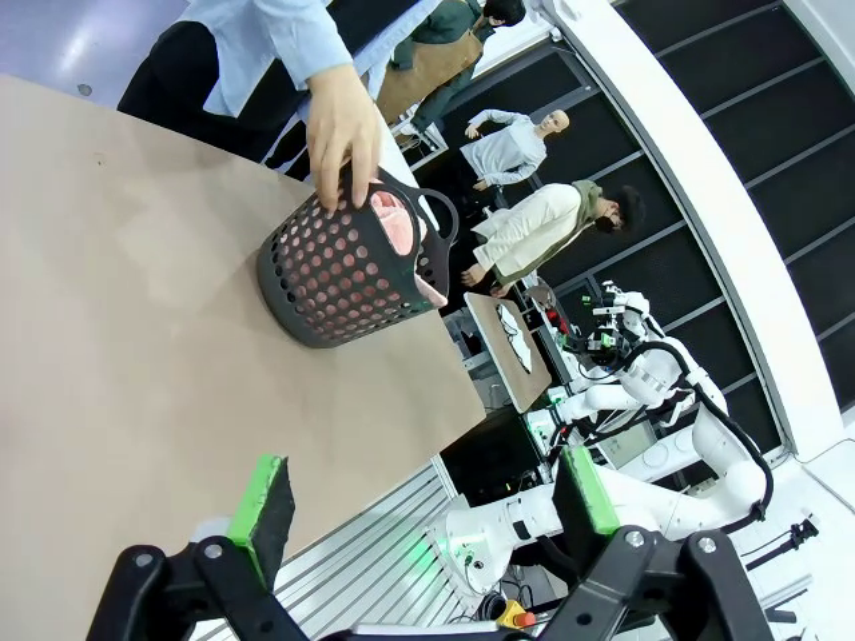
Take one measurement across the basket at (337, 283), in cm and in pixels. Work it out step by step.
True size ≈ 17.1 cm
Edge pixels: (339, 202), (388, 327)
Apparent size = √((388 − 339)² + (327 − 202)²) = 134 px
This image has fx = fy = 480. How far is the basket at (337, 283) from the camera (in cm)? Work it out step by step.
Distance from the camera = focal length × true size ÷ apparent size = 480 × 17.1 ÷ 134 = 61.3 cm
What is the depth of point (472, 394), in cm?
120.8
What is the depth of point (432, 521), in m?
1.027
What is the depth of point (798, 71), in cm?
349.4
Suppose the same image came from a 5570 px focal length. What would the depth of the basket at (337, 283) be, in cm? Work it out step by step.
Distance from the camera = focal length × true size ÷ apparent size = 5570 × 17.1 ÷ 134 = 710.8 cm
